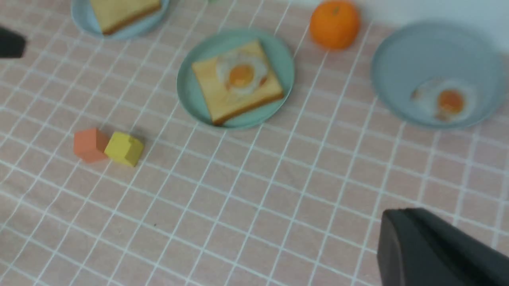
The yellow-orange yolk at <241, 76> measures 3.9 cm across.
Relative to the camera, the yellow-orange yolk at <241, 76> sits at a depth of 55.6 cm.
